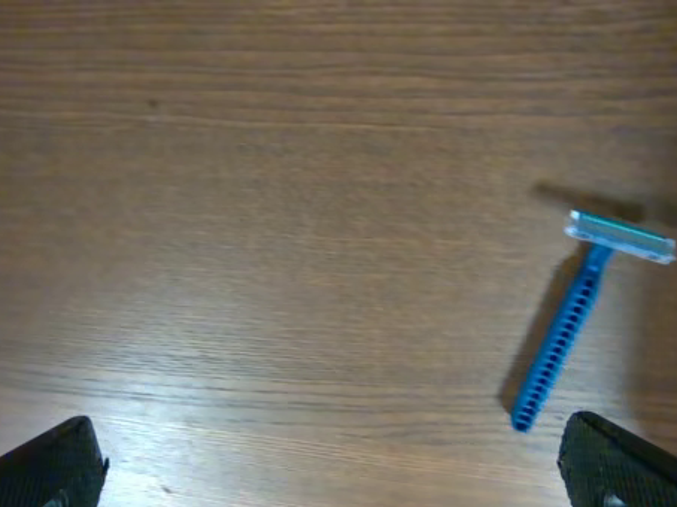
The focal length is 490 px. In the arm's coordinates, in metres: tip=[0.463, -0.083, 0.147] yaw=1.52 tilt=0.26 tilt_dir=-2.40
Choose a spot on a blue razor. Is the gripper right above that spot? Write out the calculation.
Blue razor: pixel (612, 237)
Where the gripper would land: (392, 254)
Gap right in the picture ≈ 0.092 m
Gap up in the picture ≈ 0.018 m
Picture right, in the arm's axes = (cos(yaw), sin(yaw)) = (cos(1.52), sin(1.52)) = (0.051, 0.999)
Picture up, in the arm's axes = (-sin(yaw), cos(yaw)) = (-0.999, 0.051)
Move = gap right * picture right + gap up * picture up = 0.092 * (0.051, 0.999) + 0.018 * (-0.999, 0.051) = (-0.013, 0.093) m
New position = tip + move = (0.463, -0.083) + (-0.013, 0.093) = (0.450, 0.010) m
Length of the move = sqrt((-0.013)^2 + 0.093^2) = 0.094 m
Lined up (within 0.02 m)? 0.094 >= 0.02, so no
